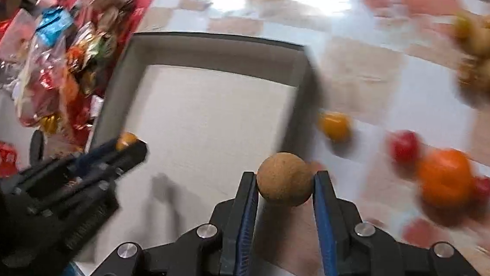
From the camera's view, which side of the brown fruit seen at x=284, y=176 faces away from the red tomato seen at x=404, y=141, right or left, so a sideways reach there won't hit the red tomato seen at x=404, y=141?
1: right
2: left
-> 2
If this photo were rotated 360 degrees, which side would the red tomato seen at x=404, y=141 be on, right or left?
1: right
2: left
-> 1
